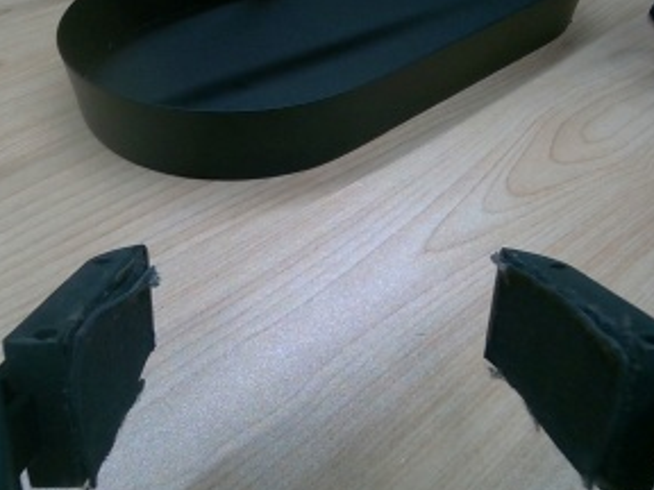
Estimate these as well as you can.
How far is the tray wall at pixel (248,137) from me, looking through this camera in centimetres? Round it.
Answer: Approx. 17 cm
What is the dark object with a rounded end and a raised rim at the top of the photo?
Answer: A tray
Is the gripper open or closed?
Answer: Open
Measured from the camera, is the spot at pixel (480,180) farther than the spot at pixel (609,66)? (yes/no)
Answer: No
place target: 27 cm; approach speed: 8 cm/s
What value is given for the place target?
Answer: The place target is 27 cm.
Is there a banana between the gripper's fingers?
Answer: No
